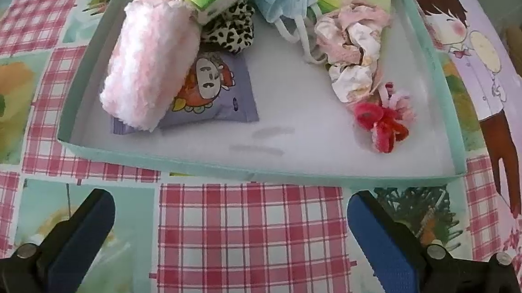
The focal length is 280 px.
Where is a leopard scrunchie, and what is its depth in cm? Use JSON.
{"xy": [230, 32], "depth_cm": 19.7}
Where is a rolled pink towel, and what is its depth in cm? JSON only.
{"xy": [151, 66], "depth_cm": 14.3}
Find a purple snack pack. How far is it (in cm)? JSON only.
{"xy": [213, 89], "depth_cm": 18.9}
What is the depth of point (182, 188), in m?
0.177
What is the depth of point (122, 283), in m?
0.143
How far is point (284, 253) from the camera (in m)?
0.157
